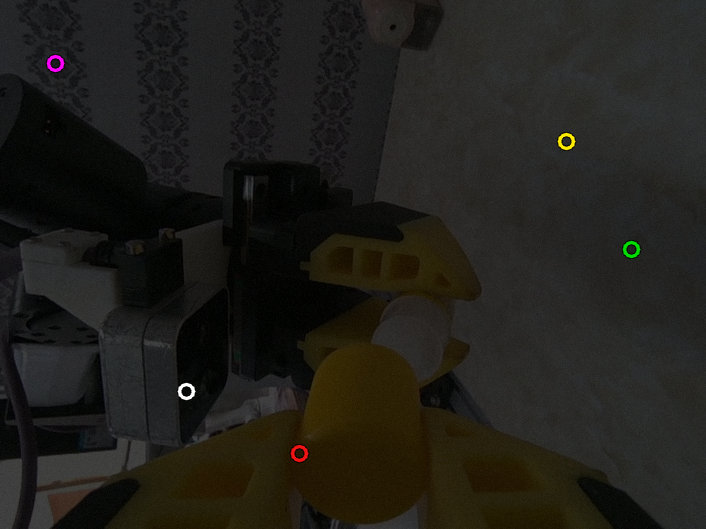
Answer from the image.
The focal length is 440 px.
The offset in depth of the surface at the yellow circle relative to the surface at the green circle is 0.054 meters.
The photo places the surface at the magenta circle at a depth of 0.593 meters.
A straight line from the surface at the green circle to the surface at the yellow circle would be 0.109 meters long.
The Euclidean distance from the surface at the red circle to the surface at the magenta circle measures 0.728 meters.
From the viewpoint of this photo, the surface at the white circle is 0.127 meters away.
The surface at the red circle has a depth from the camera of 0.076 meters.
